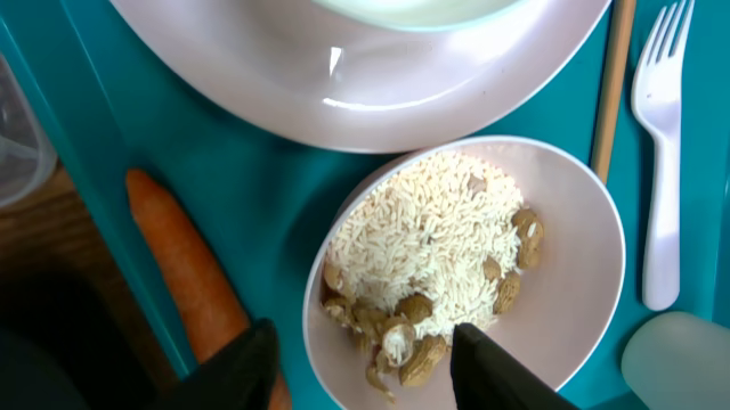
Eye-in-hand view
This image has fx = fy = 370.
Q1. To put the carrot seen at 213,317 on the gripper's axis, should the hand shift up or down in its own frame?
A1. down

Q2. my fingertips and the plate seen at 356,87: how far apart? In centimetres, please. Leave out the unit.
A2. 8.9

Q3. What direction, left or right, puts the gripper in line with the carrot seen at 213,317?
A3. left

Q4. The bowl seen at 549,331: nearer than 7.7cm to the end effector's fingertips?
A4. No.

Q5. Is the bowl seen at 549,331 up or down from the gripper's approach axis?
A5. down

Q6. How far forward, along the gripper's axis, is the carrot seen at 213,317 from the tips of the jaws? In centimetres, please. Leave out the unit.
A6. 3.7

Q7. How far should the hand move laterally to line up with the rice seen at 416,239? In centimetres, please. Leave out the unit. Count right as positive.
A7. 2.1

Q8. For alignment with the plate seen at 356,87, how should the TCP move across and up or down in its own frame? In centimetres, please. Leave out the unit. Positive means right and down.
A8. -0.3, -5.1

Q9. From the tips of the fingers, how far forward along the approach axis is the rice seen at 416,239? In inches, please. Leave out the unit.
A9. 2.2

